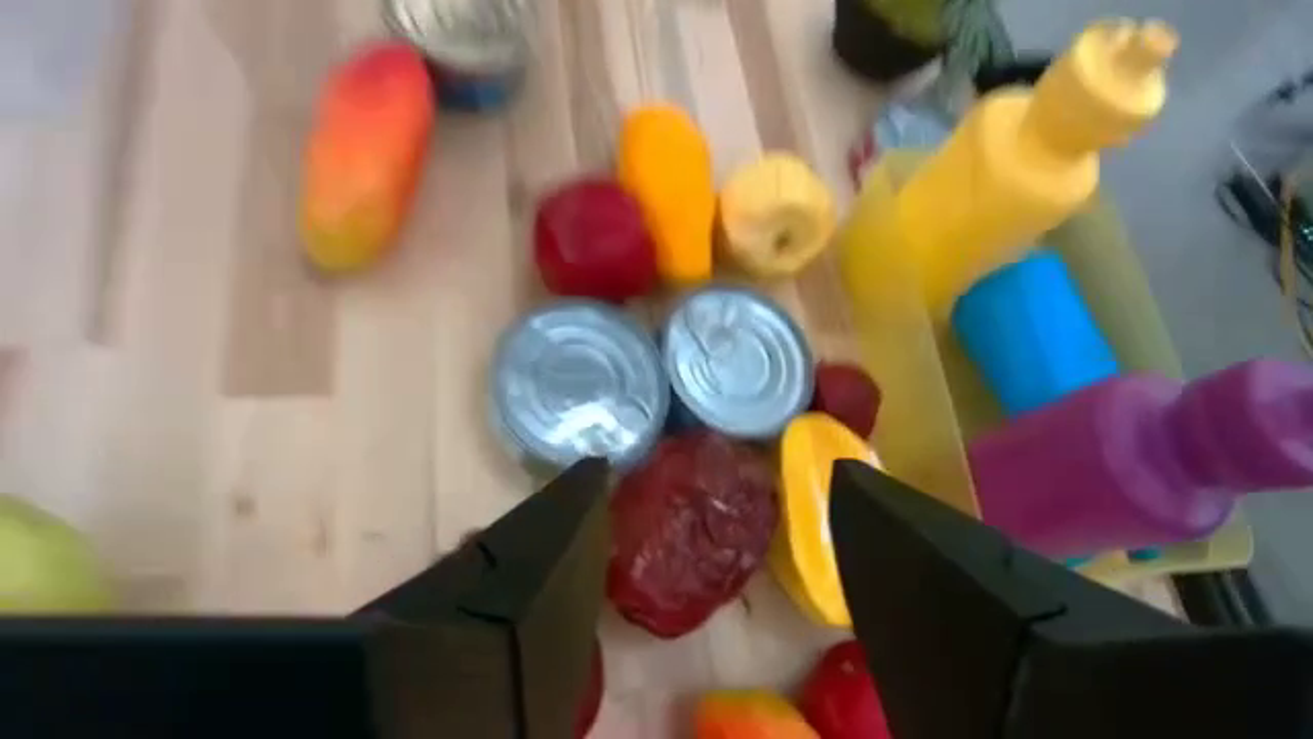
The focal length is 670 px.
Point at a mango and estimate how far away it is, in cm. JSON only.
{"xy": [366, 150], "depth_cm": 30.8}
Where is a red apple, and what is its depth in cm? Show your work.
Pixel: (595, 249)
Edge pixels: (534, 240), (651, 240)
Apparent span = 651 - 534 = 117 px
True span ~ 6.0 cm
Depth = focal length * true span / apparent span = 670 * 6.0 / 117 = 34.4 cm
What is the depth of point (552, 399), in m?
0.312
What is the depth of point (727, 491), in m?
0.285
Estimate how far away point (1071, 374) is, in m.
0.344
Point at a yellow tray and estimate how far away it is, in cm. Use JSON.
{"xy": [940, 407], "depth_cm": 34.0}
